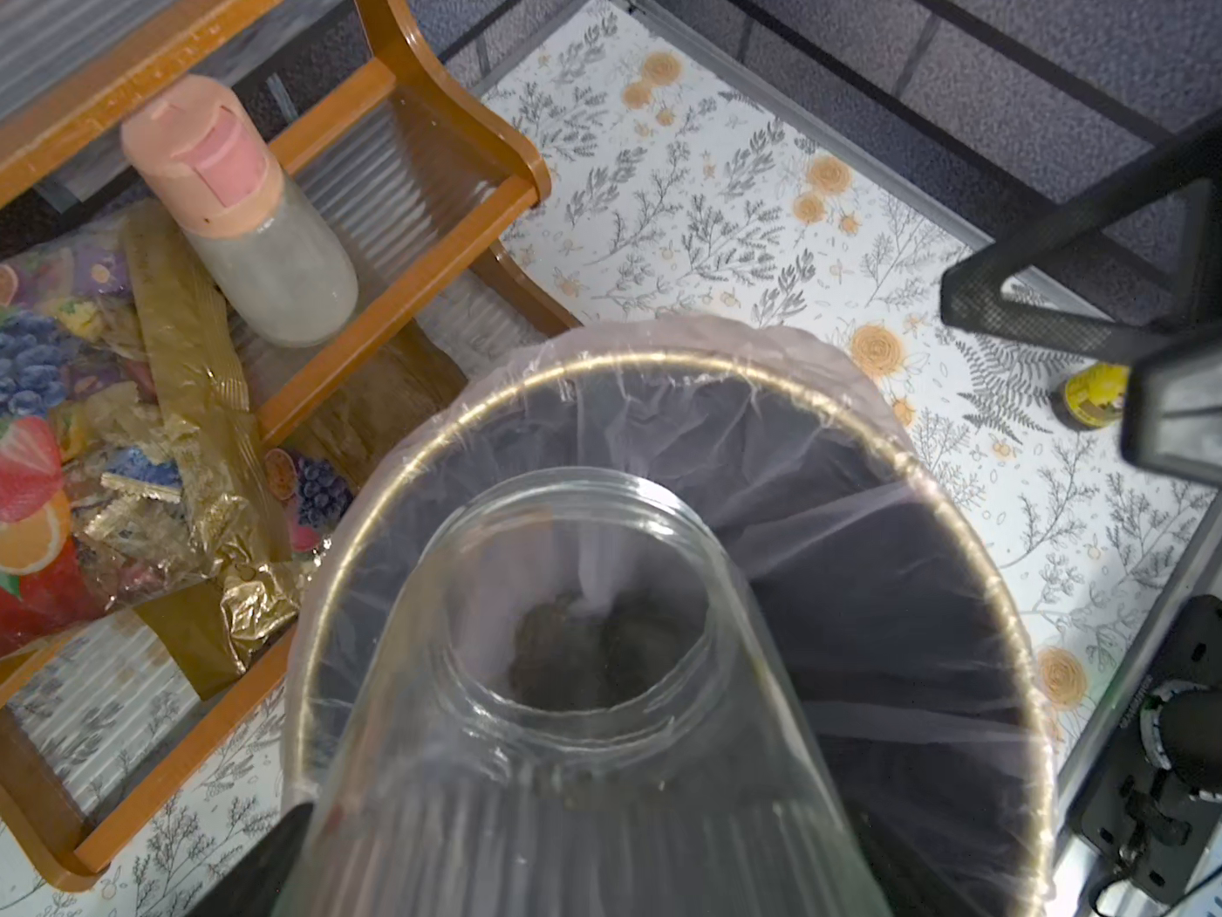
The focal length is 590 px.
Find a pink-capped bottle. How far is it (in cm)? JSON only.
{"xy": [194, 146], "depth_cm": 22.9}
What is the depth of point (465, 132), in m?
0.364
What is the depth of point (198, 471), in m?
0.269
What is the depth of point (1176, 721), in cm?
38.8
